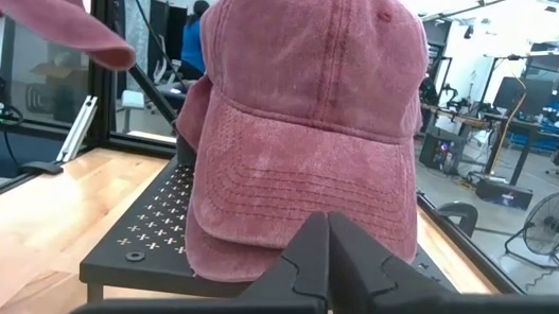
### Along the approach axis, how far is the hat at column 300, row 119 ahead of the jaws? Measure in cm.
About 8.2 cm along the axis.

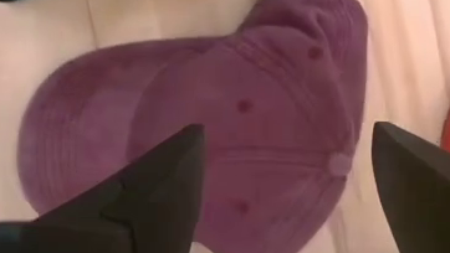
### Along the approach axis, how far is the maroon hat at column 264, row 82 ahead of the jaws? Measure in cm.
About 14.0 cm along the axis.

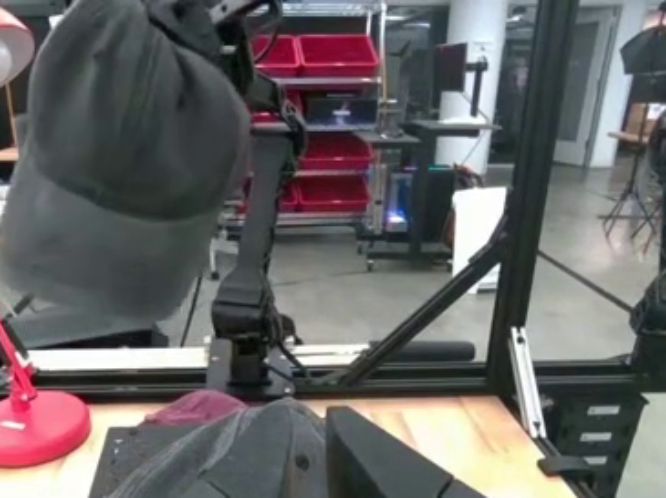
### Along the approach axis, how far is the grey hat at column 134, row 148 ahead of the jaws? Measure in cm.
About 28.9 cm along the axis.

